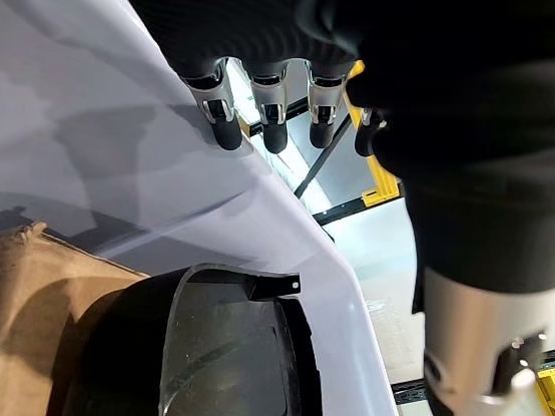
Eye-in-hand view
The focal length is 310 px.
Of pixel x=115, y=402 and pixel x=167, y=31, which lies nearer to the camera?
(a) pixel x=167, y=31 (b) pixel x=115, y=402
(a) pixel x=167, y=31
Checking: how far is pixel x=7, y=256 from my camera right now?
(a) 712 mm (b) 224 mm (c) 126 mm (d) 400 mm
(c) 126 mm
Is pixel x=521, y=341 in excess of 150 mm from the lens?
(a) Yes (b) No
(b) No
